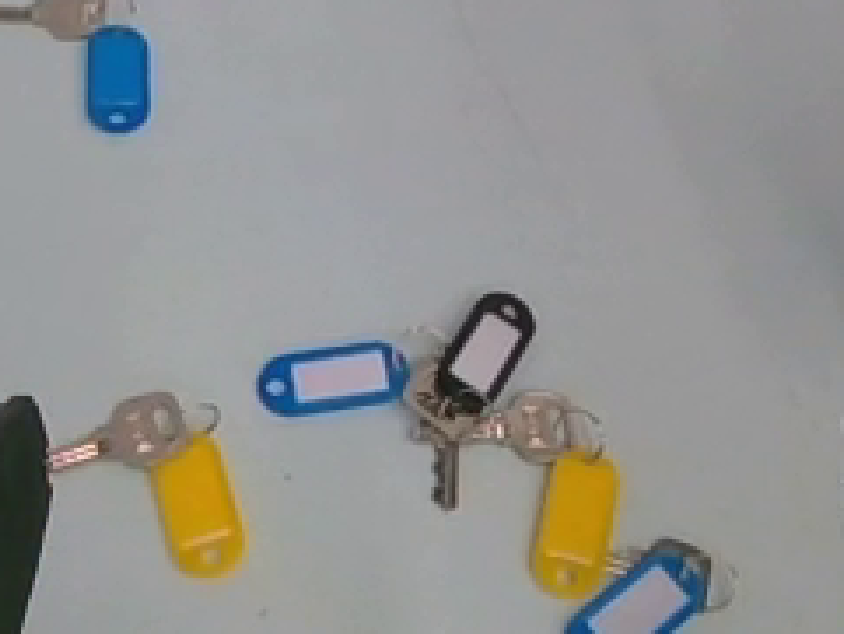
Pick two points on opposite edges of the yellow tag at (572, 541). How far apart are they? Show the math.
True span: about 4.4 cm
Opposite edges: (561, 597), (589, 459)
Apparent span = sqrt((589 - 561)^2 + (597 - 459)^2) = 141 px
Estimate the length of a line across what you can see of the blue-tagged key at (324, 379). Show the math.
True span: about 4.7 cm
Opposite edges: (261, 389), (406, 368)
Apparent span = sqrt((406 - 261)^2 + (389 - 368)^2) = 147 px
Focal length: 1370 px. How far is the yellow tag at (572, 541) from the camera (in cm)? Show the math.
Distance from the camera = focal length * true span / apparent span = 1370 * 4.4 / 141 = 42.8 cm
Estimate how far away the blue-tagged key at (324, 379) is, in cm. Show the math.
Distance from the camera = focal length * true span / apparent span = 1370 * 4.7 / 147 = 43.8 cm
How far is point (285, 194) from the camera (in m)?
0.477
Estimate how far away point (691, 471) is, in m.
0.442
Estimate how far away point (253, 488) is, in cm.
41.9
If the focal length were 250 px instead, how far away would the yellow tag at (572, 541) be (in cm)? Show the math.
Distance from the camera = focal length * true span / apparent span = 250 * 4.4 / 141 = 7.8 cm
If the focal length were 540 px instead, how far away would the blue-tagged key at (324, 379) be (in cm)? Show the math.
Distance from the camera = focal length * true span / apparent span = 540 * 4.7 / 147 = 17.3 cm
